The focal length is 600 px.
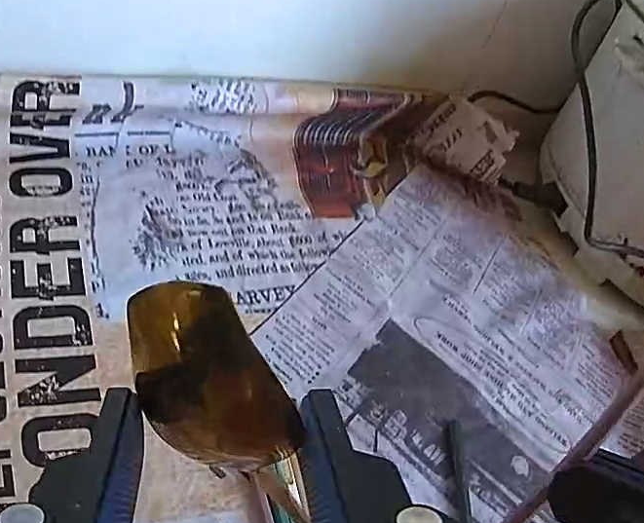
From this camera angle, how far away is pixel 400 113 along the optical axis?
0.466 m

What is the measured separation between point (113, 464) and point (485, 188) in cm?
46.4

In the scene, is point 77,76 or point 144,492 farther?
point 77,76

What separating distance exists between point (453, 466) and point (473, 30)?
33.5 cm

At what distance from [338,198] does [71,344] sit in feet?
0.720

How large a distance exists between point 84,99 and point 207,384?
0.911 ft

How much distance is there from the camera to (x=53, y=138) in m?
0.369

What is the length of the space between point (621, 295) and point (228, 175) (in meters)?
0.346

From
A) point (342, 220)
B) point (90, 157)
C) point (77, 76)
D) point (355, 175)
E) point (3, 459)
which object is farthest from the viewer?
point (355, 175)

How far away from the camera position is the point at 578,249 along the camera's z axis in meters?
0.495

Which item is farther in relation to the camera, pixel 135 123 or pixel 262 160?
pixel 262 160

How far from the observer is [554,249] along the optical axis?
48.3 centimetres

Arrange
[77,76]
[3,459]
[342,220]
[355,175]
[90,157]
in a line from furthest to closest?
[355,175]
[342,220]
[90,157]
[77,76]
[3,459]

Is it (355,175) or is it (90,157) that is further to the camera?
(355,175)

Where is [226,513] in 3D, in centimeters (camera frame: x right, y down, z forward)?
(-4.1, 11.7, 25.7)

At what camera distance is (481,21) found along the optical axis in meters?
0.454

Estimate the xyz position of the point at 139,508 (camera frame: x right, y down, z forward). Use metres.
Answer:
(-0.079, 0.112, 0.244)

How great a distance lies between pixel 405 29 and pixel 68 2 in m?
0.247

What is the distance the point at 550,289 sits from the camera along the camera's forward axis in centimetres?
43.9

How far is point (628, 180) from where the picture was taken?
416 mm

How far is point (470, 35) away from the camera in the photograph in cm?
46.0

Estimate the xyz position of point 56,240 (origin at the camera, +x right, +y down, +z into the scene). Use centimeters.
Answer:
(-15.2, -1.2, 32.1)

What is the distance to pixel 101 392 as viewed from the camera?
0.274 m
